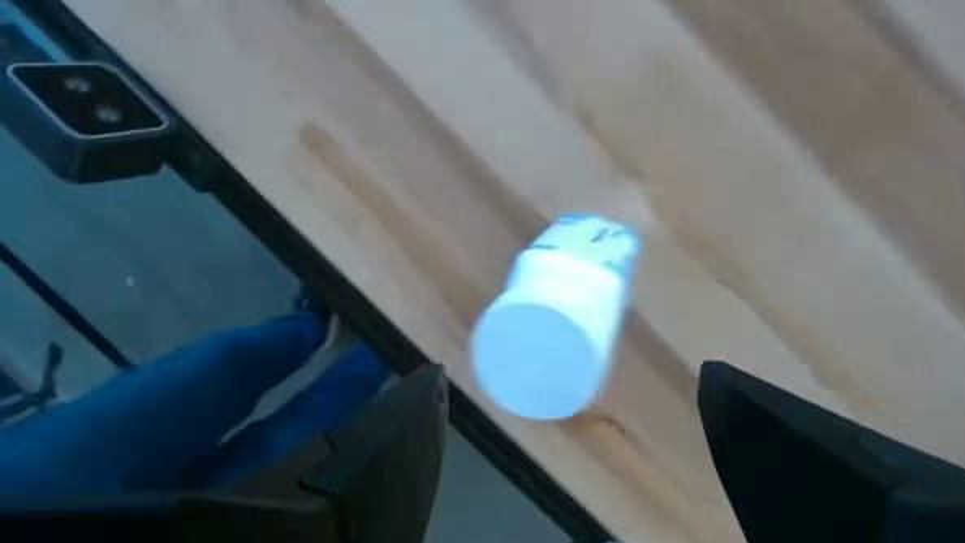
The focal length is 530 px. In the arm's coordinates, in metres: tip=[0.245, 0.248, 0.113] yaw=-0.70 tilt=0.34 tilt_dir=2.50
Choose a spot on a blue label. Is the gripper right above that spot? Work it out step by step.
Blue label: at (589, 239)
Going straight down, the gripper lands at: (657, 236)
Gap right in the image ~ -0.021 m
Gap up in the image ~ 0.006 m
Image right, in the arm's axes = (cos(yaw), sin(yaw)) = (cos(-0.70), sin(-0.70)) = (0.765, -0.644)
Image up, in the arm's axes = (-sin(yaw), cos(yaw)) = (0.644, 0.765)
Move = gap right * image right + gap up * image up = -0.021 * (0.765, -0.644) + 0.006 * (0.644, 0.765) = (-0.012, 0.018) m
New position = tip + move = (0.245, 0.248) + (-0.012, 0.018) = (0.233, 0.266) m
Distance to move = sqrt((-0.012)**2 + 0.018**2) = 0.022 m
Lined up (within 0.02 m)? 0.022 >= 0.02, so no
